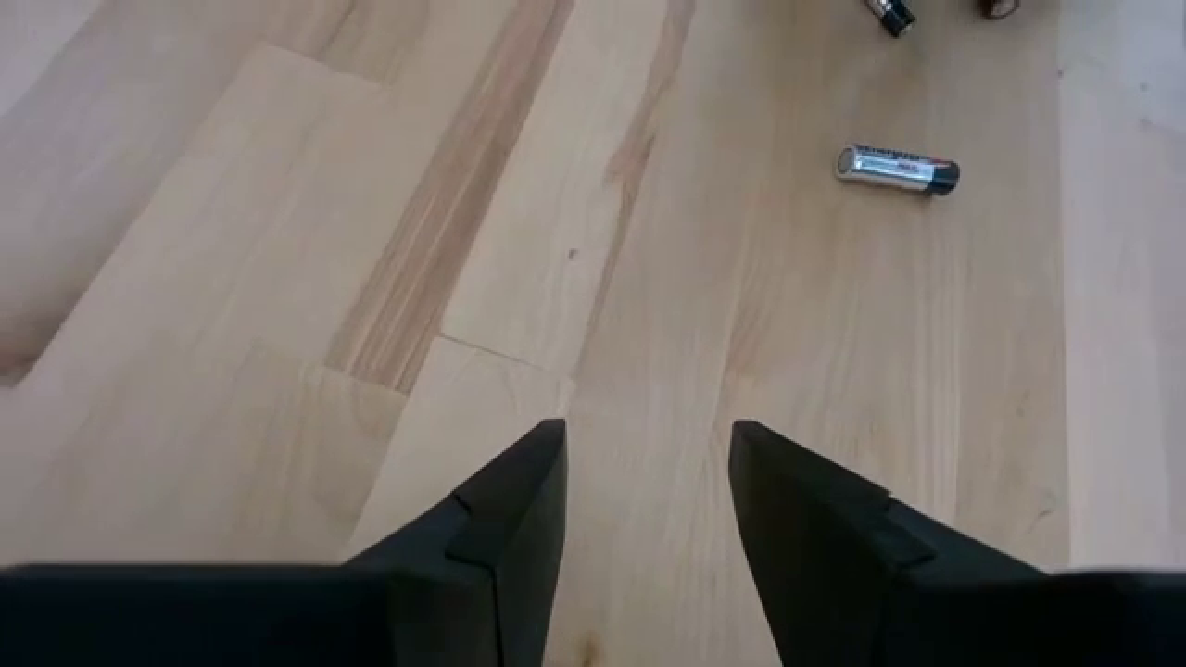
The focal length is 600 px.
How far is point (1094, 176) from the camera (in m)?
0.284
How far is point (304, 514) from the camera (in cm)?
16.5
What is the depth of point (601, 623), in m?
0.173
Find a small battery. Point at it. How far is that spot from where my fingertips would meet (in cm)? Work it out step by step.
Where the fingertips would meet: at (655, 438), depth ≈ 10.9 cm
Small battery: at (871, 165), depth ≈ 24.3 cm
Ahead = object depth - fingertip depth = 24.3 - 10.9 = 13.4 cm
Right of the fingertips ≈ 10.1 cm
Down from the fingertips ≈ -8.8 cm
Total distance = √(ahead² + right² + down²) = √(13.4² + 10.1² + (-8.8)²) = 18.9 cm
